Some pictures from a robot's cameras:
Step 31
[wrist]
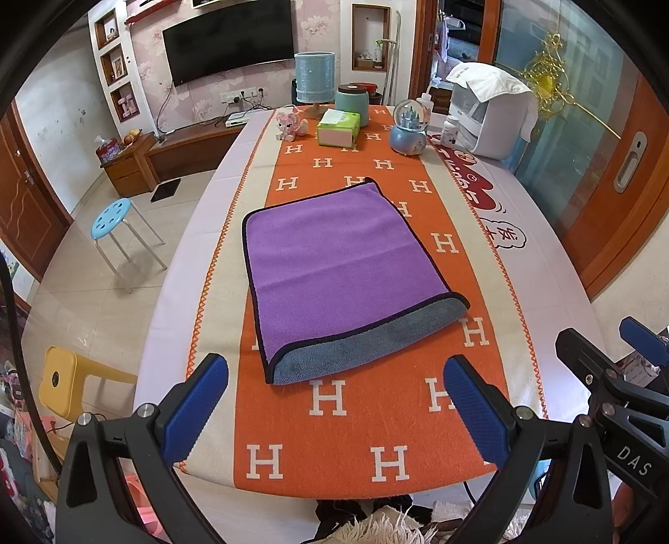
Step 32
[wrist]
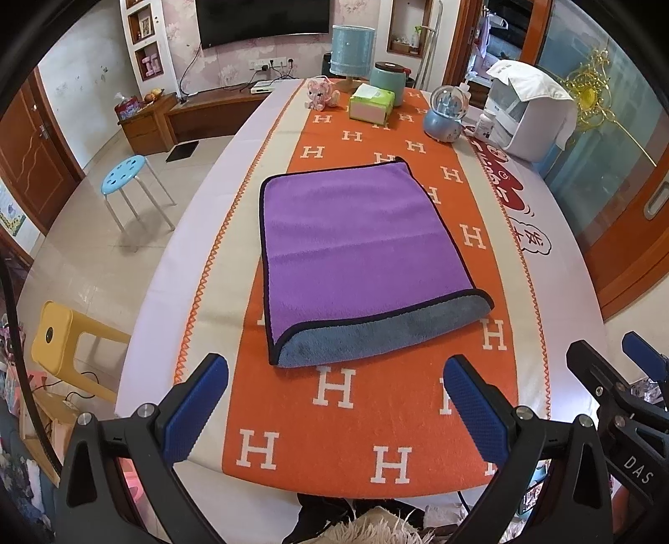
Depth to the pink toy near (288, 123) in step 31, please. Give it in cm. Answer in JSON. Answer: {"answer_cm": 62.4}
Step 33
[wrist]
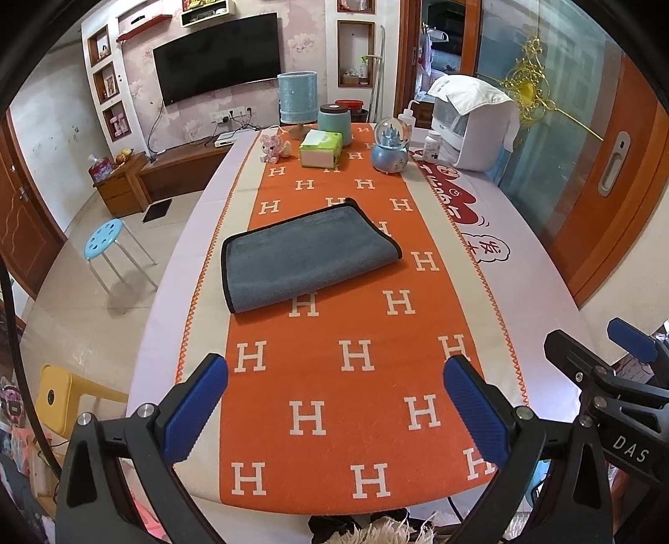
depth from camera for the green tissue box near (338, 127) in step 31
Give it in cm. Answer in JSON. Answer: {"answer_cm": 58.5}
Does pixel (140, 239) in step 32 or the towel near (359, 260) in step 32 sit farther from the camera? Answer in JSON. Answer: {"answer": "pixel (140, 239) in step 32"}
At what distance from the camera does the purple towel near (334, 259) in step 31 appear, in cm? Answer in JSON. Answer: {"answer_cm": 40.7}
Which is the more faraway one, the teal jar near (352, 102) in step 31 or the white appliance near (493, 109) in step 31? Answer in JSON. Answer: {"answer": "teal jar"}
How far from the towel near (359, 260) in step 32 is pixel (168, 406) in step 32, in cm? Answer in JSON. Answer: {"answer_cm": 30.8}
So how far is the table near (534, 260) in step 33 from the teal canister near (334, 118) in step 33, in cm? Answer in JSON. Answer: {"answer_cm": 66.9}
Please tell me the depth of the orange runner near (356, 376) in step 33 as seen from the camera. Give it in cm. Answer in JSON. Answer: {"answer_cm": 32.5}
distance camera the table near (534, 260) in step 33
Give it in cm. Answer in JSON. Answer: {"answer_cm": 45.8}
